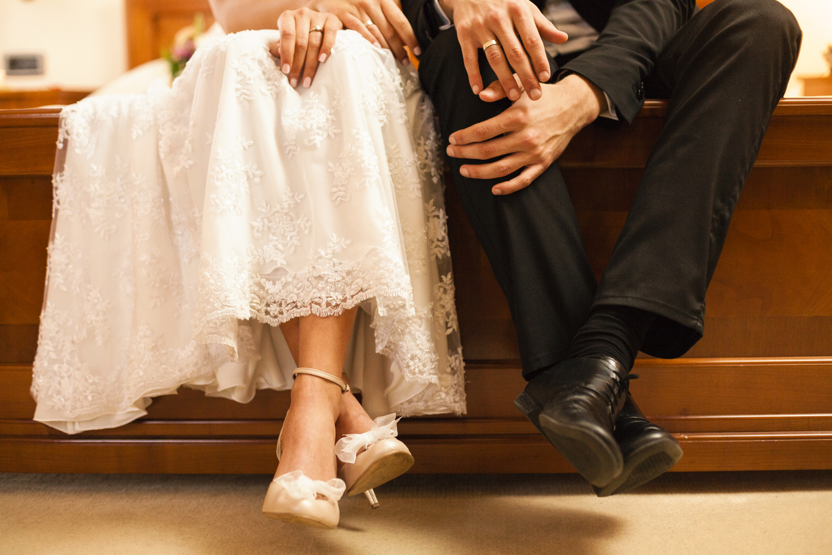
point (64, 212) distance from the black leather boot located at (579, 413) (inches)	31.9
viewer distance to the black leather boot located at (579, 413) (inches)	27.1
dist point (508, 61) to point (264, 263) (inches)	16.3
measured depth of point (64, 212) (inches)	38.8
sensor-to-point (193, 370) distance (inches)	36.9
